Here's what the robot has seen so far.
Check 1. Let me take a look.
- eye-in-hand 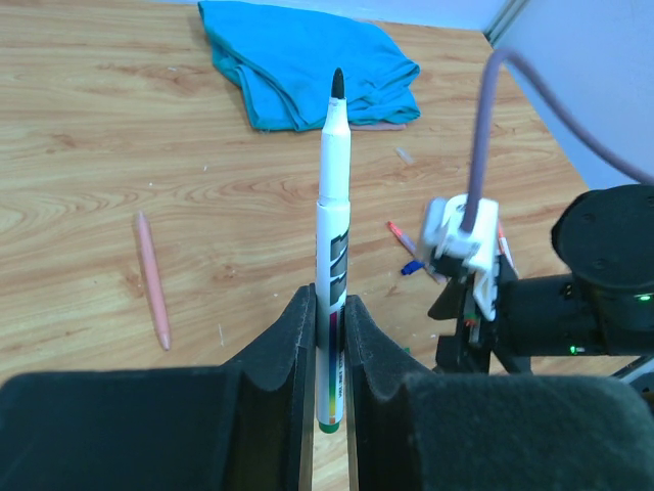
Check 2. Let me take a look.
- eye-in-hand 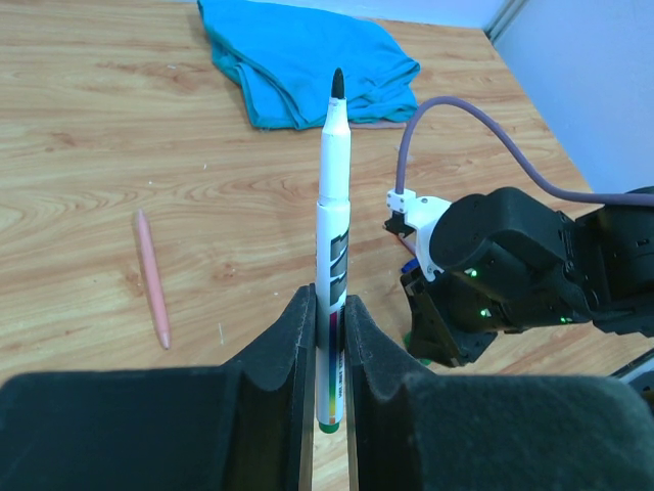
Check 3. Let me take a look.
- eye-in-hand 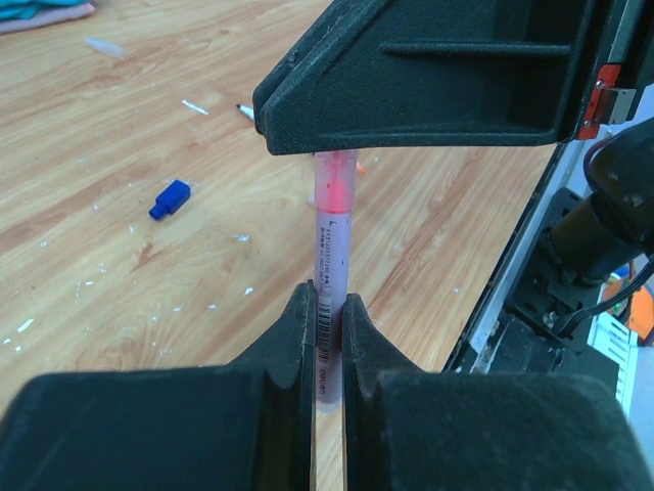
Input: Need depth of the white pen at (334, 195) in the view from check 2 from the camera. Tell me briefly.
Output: Somewhere near 11.2 centimetres.
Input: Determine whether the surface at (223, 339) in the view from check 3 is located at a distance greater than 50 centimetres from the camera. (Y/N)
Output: N.
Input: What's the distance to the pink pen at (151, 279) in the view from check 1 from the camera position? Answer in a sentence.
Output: I'd estimate 38.4 centimetres.
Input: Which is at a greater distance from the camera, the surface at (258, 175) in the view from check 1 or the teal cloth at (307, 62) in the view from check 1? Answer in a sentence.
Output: The teal cloth at (307, 62) in the view from check 1 is the farther one.
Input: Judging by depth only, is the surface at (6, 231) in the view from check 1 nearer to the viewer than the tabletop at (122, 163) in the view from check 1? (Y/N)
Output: Y.
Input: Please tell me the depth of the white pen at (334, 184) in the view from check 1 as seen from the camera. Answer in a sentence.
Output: I'd say 11.1 centimetres.
